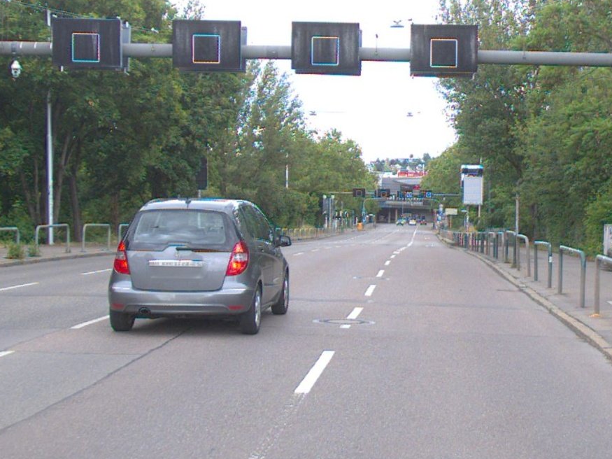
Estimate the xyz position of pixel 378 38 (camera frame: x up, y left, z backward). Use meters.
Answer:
(4.94, -1.97, -30.61)

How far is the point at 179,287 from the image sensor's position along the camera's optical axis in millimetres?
12718

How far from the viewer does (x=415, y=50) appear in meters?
30.0

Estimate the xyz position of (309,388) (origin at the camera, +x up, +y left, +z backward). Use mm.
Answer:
(-1331, -36, -10012)

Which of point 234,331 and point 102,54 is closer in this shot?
point 234,331

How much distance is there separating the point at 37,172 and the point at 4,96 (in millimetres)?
9520

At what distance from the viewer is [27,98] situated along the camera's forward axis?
45.9 m

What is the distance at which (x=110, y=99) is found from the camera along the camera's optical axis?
45.3 m

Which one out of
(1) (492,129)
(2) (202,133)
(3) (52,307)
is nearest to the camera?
(3) (52,307)

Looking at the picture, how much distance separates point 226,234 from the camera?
12.8m

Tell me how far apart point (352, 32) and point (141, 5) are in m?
17.0

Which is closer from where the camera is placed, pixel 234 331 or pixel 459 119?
pixel 234 331

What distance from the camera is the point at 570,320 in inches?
626

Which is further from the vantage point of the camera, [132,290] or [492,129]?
[492,129]

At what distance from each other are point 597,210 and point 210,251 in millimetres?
34918

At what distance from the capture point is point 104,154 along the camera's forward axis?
66043 mm

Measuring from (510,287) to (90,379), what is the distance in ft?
49.3

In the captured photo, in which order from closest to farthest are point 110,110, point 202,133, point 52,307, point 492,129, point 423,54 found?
point 52,307 < point 423,54 < point 110,110 < point 202,133 < point 492,129

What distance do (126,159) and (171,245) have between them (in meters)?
51.9

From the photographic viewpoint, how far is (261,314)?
643 inches

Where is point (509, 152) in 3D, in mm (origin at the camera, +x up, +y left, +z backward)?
(4734, -13218, -72562)

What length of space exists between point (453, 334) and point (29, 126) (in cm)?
4333

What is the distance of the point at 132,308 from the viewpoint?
1267 cm
